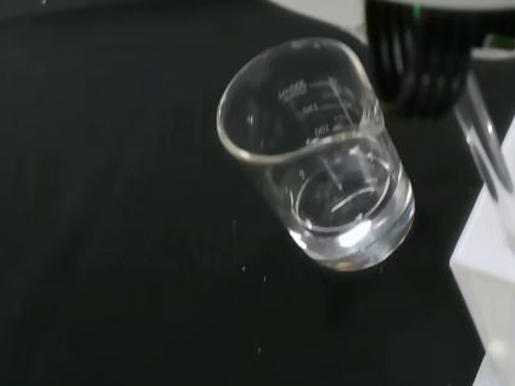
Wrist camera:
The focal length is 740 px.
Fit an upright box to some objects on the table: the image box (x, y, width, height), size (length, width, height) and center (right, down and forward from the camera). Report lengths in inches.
1. glass beaker: [217, 39, 197, 231]; [2.6, 2.6, 3.8]; [1.3, -0.6, 13.6] in

